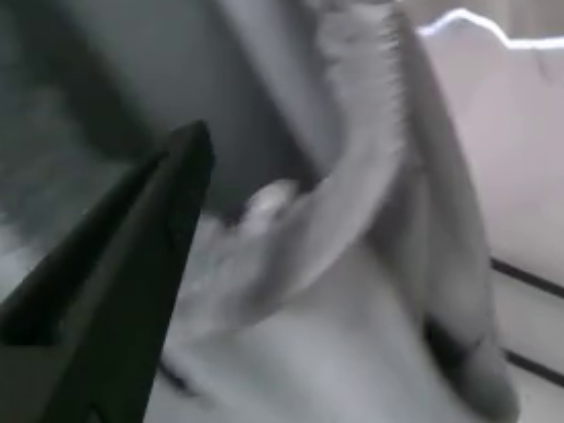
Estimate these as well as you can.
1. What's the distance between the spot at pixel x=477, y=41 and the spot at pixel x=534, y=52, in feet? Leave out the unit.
0.4
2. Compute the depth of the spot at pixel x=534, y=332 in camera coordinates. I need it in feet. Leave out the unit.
3.6
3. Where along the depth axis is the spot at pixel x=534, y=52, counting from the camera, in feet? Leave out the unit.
4.5
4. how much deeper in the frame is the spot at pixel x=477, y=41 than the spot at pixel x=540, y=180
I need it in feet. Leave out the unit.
0.7
